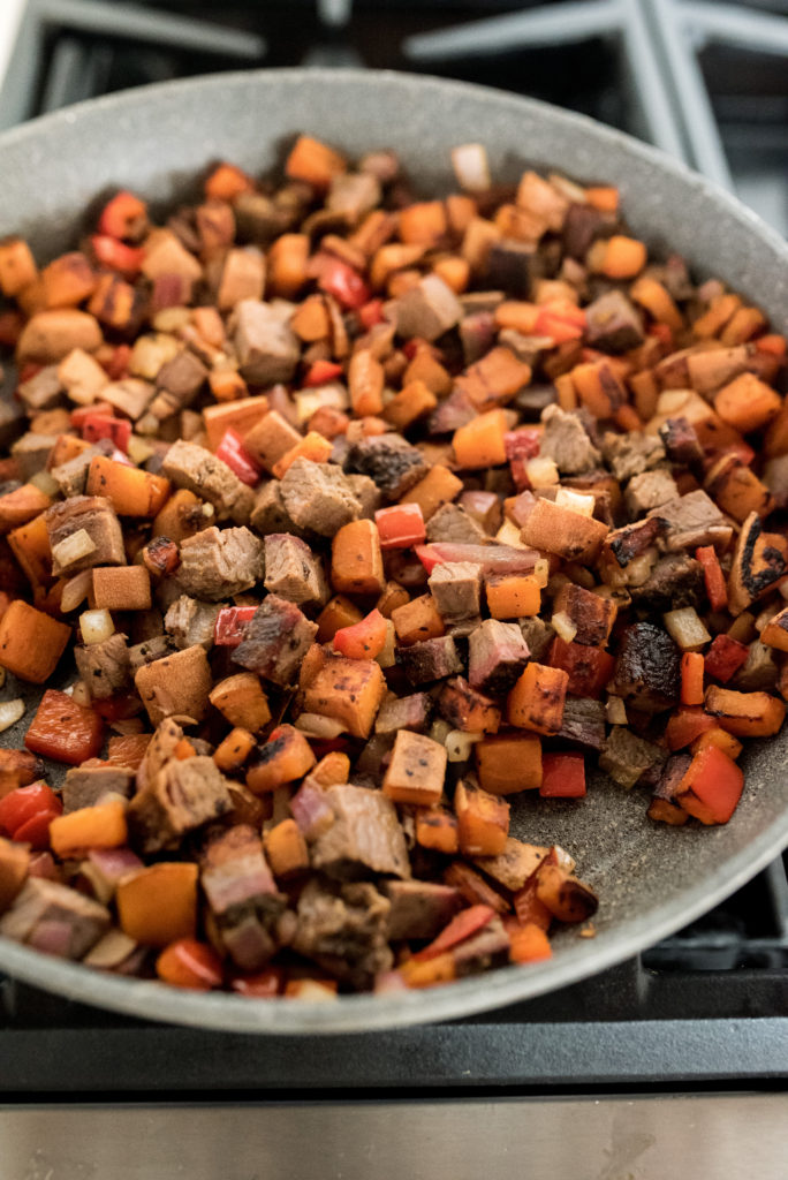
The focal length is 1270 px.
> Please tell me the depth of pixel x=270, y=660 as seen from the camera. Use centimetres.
36.8cm
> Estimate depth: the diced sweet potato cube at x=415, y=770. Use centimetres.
35.6cm
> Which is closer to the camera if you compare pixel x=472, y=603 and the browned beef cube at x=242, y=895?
the browned beef cube at x=242, y=895
